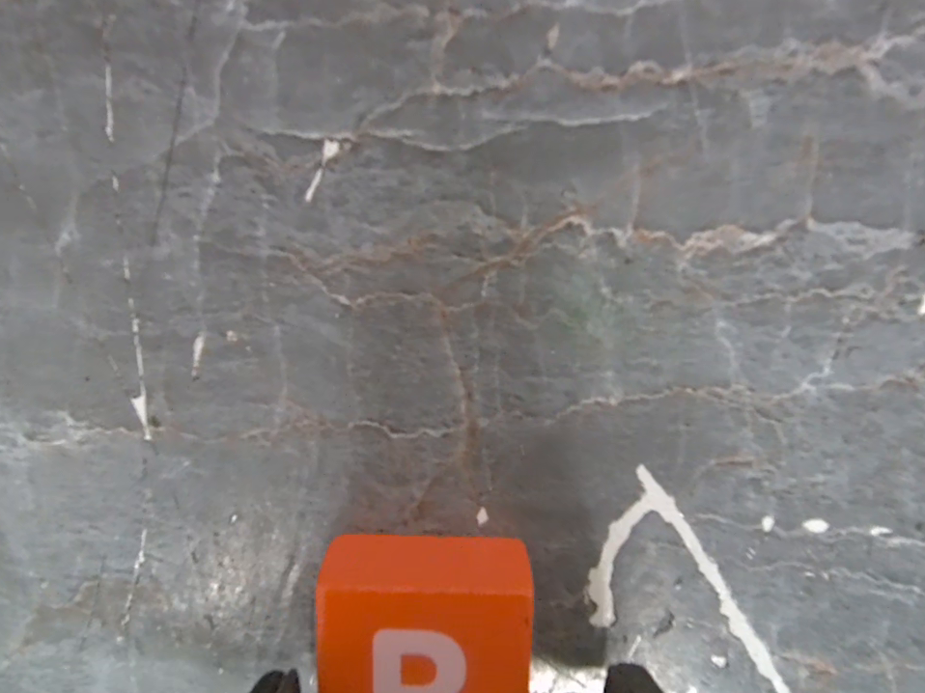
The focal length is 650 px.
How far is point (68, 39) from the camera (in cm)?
8.9
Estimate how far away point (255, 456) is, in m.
0.10
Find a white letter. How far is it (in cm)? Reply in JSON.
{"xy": [398, 642], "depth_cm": 8.5}
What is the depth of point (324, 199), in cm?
9.2
